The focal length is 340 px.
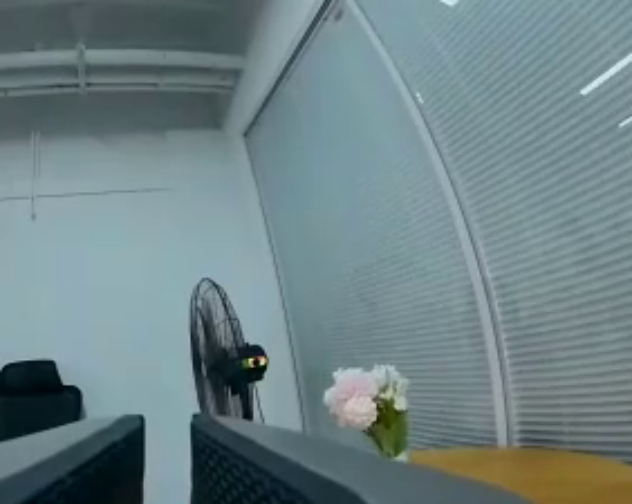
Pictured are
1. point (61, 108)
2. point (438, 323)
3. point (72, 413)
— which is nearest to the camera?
point (438, 323)

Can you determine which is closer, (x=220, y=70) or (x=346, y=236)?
(x=346, y=236)

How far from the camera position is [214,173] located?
2281 millimetres

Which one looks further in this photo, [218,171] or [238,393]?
[218,171]

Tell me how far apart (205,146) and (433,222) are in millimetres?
1758

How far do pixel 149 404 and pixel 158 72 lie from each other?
2.041 meters

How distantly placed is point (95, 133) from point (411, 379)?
2322 mm

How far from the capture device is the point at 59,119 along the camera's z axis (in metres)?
1.799

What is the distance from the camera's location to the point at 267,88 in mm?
1823

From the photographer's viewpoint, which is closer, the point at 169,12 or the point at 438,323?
the point at 438,323

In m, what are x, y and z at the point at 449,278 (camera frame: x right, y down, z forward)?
(0.421, 0.082, 1.142)

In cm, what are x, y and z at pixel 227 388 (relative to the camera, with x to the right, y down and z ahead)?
(-36.1, 62.1, 145.3)

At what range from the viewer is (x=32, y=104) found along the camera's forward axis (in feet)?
5.636

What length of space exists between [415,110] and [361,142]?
28.6 cm

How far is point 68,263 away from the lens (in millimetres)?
1584

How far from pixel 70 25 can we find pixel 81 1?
1.608ft

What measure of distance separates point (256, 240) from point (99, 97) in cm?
160.8

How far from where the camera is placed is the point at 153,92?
2276 mm

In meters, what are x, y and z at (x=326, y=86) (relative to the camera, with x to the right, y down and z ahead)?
(0.083, -0.734, 1.512)

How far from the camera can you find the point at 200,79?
2004 mm

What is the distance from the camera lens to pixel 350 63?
1.366 meters

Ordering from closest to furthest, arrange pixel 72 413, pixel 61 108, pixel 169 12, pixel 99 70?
pixel 72 413 → pixel 99 70 → pixel 61 108 → pixel 169 12

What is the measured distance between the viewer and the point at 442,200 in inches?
44.89
